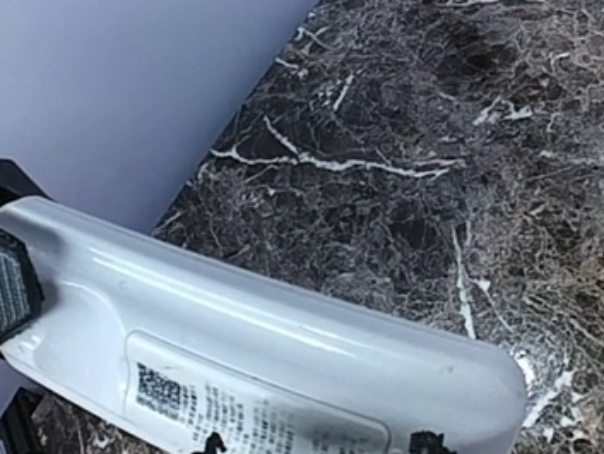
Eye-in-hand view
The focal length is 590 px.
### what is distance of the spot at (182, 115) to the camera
61.0 centimeters

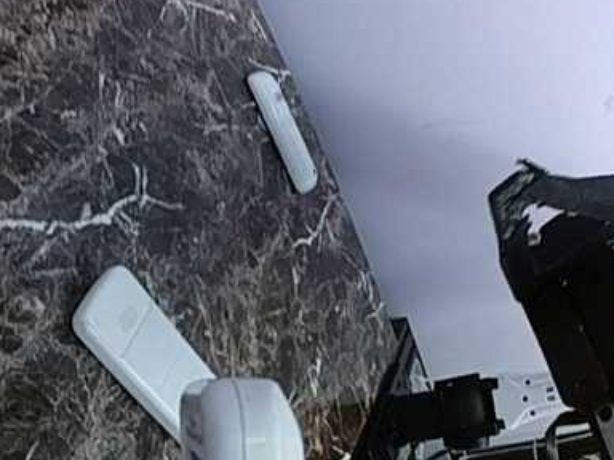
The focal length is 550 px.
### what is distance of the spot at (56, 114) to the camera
32.0 centimeters

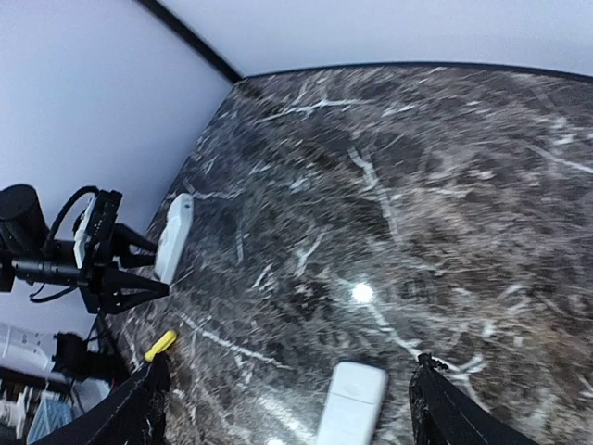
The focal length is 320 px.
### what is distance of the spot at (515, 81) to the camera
30.9 centimeters

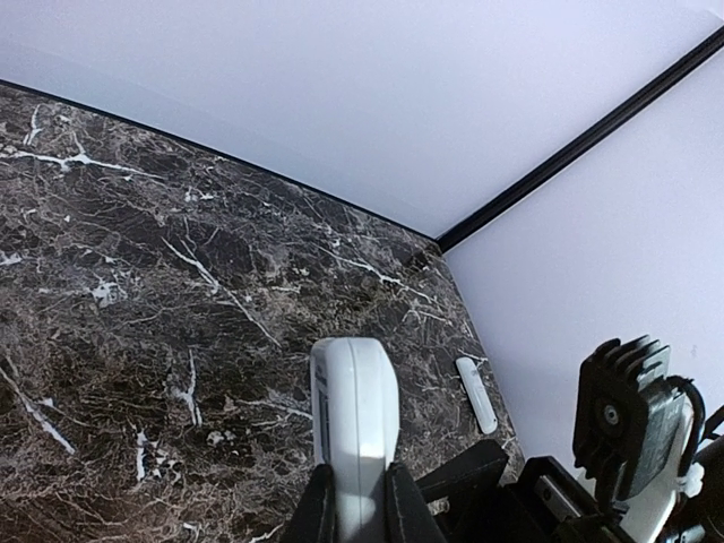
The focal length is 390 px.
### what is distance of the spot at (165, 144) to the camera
44.0 centimeters

